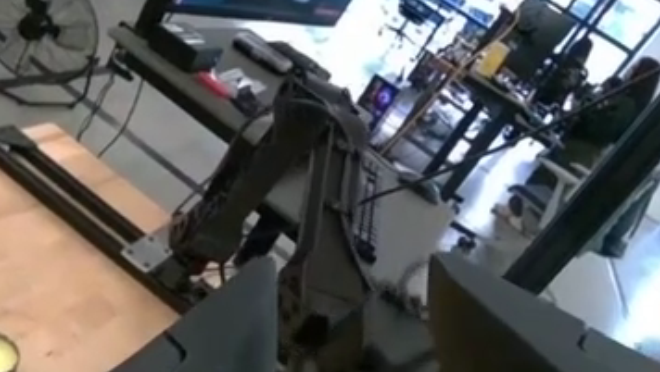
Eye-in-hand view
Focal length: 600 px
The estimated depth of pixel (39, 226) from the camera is 82.6cm.
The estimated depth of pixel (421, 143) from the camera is 397.3cm.
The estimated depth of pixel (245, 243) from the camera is 116.4cm.
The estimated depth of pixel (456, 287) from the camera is 9.3cm.
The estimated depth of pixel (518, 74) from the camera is 354.4cm.
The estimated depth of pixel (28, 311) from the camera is 70.3cm.
